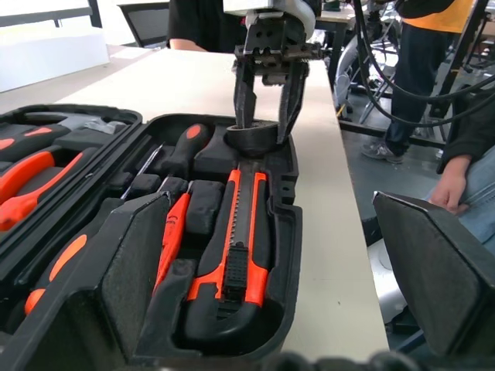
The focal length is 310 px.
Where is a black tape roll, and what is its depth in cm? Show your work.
Location: (259, 140)
Endpoints: (224, 138), (276, 138)
Size in the image = 276 - 224 = 52 px
True size ≈ 4.8 cm
Distance from the camera = focal length × true size / size in the image = 310 × 4.8 / 52 = 28.6 cm
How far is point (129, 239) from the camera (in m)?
0.068
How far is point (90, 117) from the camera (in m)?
0.310
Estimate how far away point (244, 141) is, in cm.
26.5
